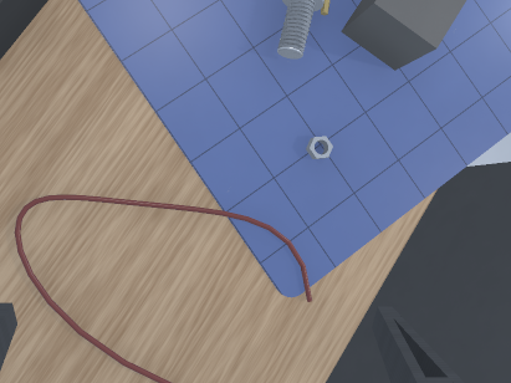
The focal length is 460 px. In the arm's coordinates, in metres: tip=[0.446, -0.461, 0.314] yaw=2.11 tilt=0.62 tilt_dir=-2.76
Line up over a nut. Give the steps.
Nut: pixel (323, 142)
Where the gripper would land if it went straight down: (160, 240)
Offset right in the picture ≈ 0.122 m
Offset up in the picture ≈ 0.074 m
Picture right, in the arm's axes = (cos(yaw), sin(yaw)) = (cos(2.11), sin(2.11)) = (-0.513, 0.858)
Picture up, in the arm's axes = (-sin(yaw), cos(yaw)) = (-0.858, -0.513)
Move = offset right * picture right + offset up * picture up = 0.122 * (-0.513, 0.858) + 0.074 * (-0.858, -0.513) = (-0.126, 0.067) m
Target = tip + move = (0.446, -0.461) + (-0.126, 0.067) = (0.320, -0.394) m
Distance to move = sqrt((-0.126)^2 + 0.067^2) = 0.143 m
Lined up already (within 0.02 m)? 0.143 >= 0.02, so no
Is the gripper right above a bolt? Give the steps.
Bolt: pixel (300, 11)
Where the gripper would land if it went straight down: (160, 240)
Offset right in the picture ≈ 0.097 m
Offset up in the picture ≈ 0.167 m
Picture right, in the arm's axes = (cos(yaw), sin(yaw)) = (cos(2.11), sin(2.11)) = (-0.513, 0.858)
Picture up, in the arm's axes = (-sin(yaw), cos(yaw)) = (-0.858, -0.513)
Move = offset right * picture right + offset up * picture up = 0.097 * (-0.513, 0.858) + 0.167 * (-0.858, -0.513) = (-0.193, -0.002) m
Target = tip + move = (0.446, -0.461) + (-0.193, -0.002) = (0.253, -0.463) m
Distance to move = sqrt((-0.193)^2 + (-0.002)^2) = 0.193 m
Lined up (within 0.02 m)? 0.193 >= 0.02, so no
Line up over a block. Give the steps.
Block: pixel (408, 9)
Where the gripper would land if it went straight down: (160, 240)
Offset right in the picture ≈ 0.163 m
Offset up in the picture ≈ 0.160 m
Picture right, in the arm's axes = (cos(yaw), sin(yaw)) = (cos(2.11), sin(2.11)) = (-0.513, 0.858)
Picture up, in the arm's axes = (-sin(yaw), cos(yaw)) = (-0.858, -0.513)
Move = offset right * picture right + offset up * picture up = 0.163 * (-0.513, 0.858) + 0.160 * (-0.858, -0.513) = (-0.221, 0.058) m
Target = tip + move = (0.446, -0.461) + (-0.221, 0.058) = (0.225, -0.403) m
Distance to move = sqrt((-0.221)^2 + 0.058^2) = 0.228 m
Lined up already (within 0.02 m)? 0.228 >= 0.02, so no
